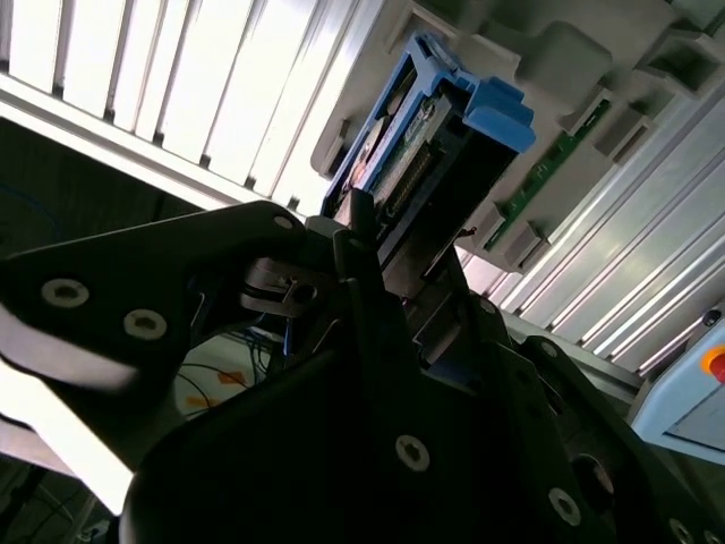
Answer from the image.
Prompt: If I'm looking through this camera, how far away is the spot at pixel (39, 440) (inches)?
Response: 3.1 inches

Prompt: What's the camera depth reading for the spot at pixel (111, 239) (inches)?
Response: 3.2 inches

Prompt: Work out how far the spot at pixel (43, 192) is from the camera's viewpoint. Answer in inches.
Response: 51.0 inches

